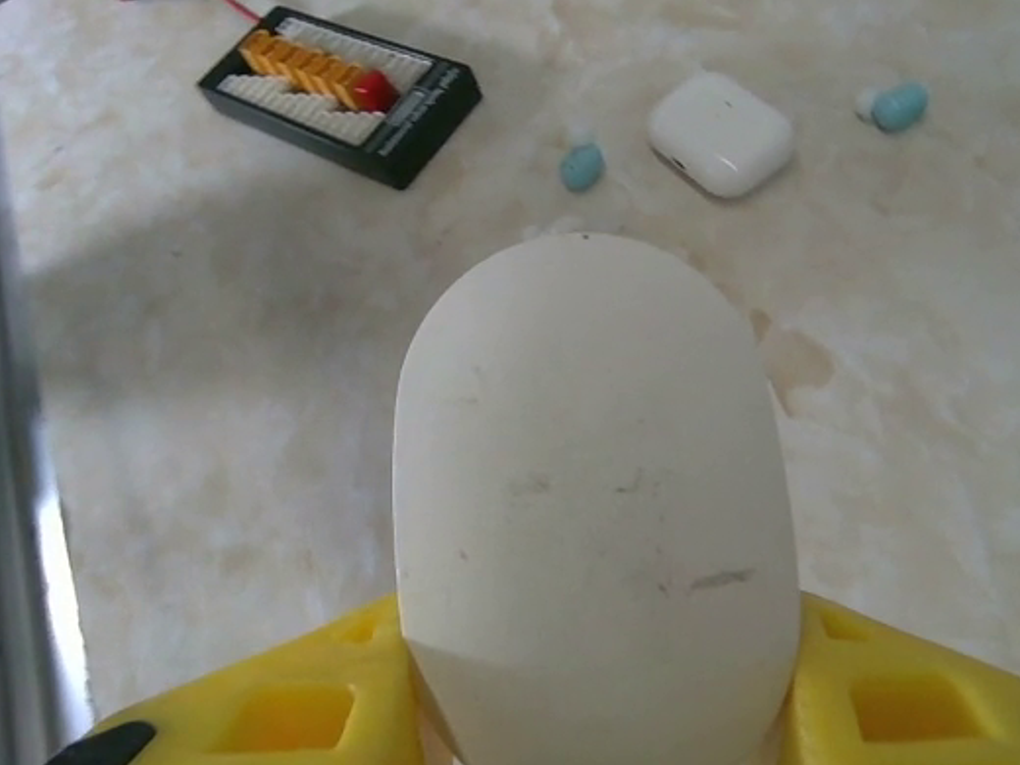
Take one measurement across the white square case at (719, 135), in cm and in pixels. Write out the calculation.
Physical size ≈ 4.3 cm
Edges: (689, 175), (752, 94)
Apparent size = √((752 − 689)² + (175 − 94)²) = 103 px
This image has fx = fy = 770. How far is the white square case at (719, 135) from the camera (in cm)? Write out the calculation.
Depth = focal length × physical size / apparent size = 770 × 4.3 / 103 = 32.1 cm
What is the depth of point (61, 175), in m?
0.417
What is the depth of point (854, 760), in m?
0.059
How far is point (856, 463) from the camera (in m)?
0.259
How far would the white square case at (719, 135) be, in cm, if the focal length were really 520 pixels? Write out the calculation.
Depth = focal length × physical size / apparent size = 520 × 4.3 / 103 = 21.7 cm
